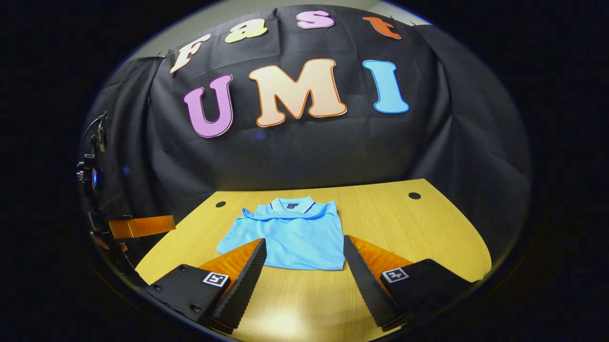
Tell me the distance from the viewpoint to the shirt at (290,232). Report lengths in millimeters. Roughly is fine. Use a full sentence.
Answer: The shirt at (290,232) has a depth from the camera of 401mm.
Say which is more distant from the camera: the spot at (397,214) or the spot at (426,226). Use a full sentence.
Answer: Of the spot at (397,214) and the spot at (426,226), the more distant from the viewpoint is the spot at (397,214).
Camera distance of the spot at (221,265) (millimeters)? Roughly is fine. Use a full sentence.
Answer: Relative to the camera, the spot at (221,265) sits at a depth of 83mm.
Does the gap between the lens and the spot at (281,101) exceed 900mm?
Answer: No.
